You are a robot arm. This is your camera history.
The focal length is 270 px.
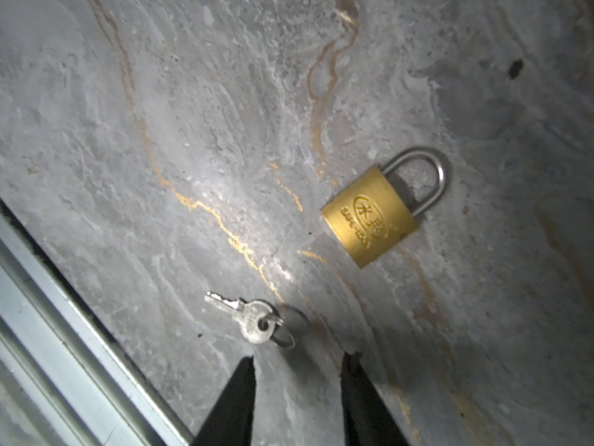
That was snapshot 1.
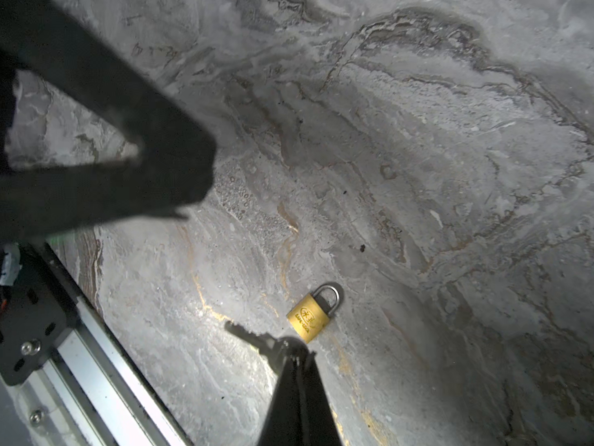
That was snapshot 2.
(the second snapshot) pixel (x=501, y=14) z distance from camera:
0.24 meters
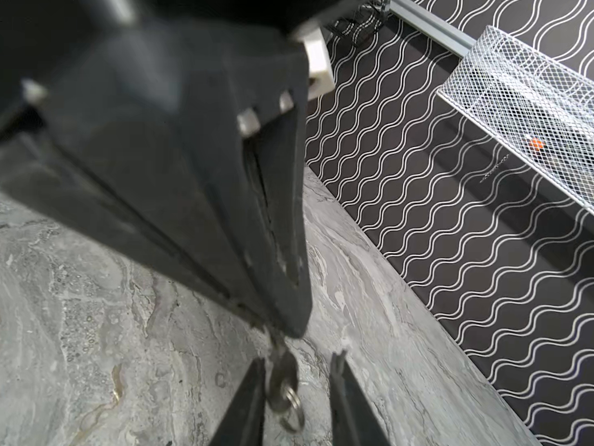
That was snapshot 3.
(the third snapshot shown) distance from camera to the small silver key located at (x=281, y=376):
0.08 meters
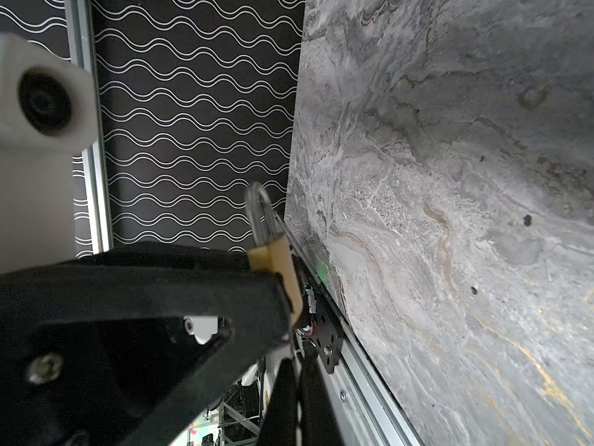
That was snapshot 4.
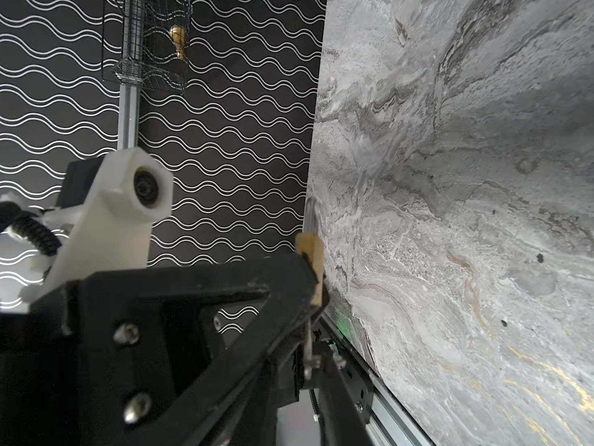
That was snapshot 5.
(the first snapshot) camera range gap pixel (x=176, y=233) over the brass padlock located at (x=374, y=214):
0.03 meters
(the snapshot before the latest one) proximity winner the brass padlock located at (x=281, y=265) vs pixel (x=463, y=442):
the brass padlock located at (x=281, y=265)
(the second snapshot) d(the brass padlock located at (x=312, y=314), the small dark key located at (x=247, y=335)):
0.06 meters
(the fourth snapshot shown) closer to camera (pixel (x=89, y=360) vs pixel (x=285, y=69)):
pixel (x=89, y=360)
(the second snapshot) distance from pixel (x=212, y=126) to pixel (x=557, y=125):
0.29 meters
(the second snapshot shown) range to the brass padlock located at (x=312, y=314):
0.20 meters
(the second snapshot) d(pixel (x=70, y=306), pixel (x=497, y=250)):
0.35 meters
